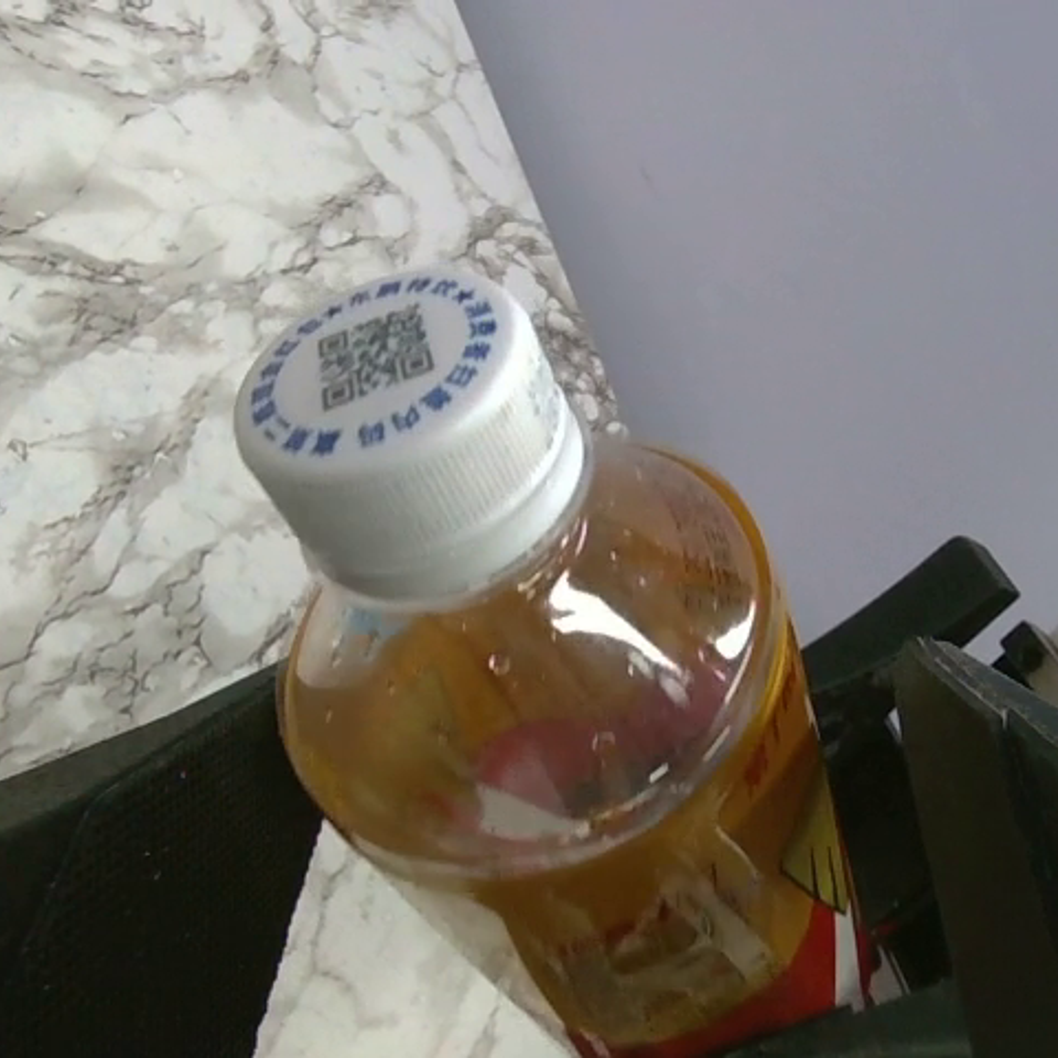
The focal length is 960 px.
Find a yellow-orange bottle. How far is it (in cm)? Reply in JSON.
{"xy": [552, 726], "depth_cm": 10.1}
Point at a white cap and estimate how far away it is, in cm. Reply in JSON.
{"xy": [408, 428], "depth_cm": 8.2}
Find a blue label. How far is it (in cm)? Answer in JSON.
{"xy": [298, 439], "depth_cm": 8.3}
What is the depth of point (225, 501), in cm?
42.8
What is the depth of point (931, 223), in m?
0.68
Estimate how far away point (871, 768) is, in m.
0.25
